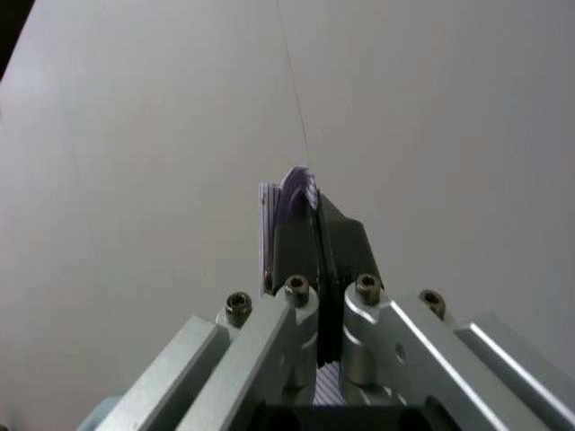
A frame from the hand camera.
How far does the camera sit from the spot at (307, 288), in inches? 3.8 in
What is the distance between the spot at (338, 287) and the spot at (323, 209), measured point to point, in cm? 3.9 cm
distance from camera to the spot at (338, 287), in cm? 10.3 cm
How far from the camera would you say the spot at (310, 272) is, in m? 0.108 m
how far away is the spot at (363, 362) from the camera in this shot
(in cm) 9.4 cm
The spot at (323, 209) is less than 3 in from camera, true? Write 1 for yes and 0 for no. 0
